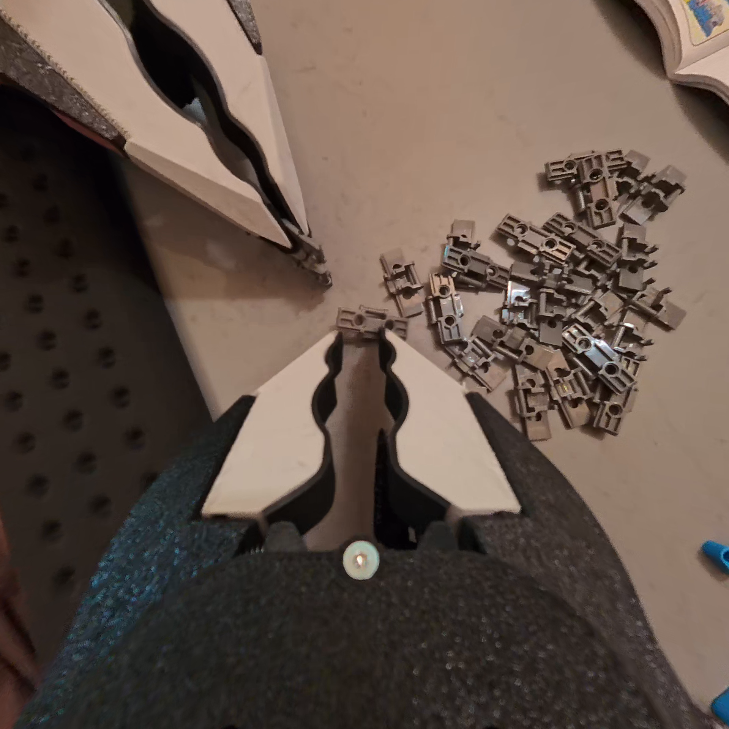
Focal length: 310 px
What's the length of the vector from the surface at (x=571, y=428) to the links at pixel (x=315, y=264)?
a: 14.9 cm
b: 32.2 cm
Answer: a
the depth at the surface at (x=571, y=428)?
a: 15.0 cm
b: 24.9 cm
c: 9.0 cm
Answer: a
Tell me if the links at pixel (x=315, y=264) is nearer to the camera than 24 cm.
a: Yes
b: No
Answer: a
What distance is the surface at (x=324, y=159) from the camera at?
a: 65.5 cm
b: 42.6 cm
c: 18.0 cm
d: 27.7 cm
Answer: c
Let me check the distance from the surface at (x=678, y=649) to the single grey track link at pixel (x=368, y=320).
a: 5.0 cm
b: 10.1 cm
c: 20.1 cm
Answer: c
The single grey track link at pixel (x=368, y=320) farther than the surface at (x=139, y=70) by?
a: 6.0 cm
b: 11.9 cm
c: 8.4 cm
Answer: a
